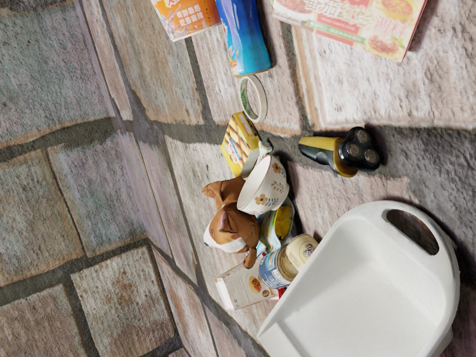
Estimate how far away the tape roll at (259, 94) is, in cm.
86.9
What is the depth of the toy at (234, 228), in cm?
92.3
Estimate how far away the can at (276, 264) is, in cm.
90.6
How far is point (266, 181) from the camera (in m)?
0.825
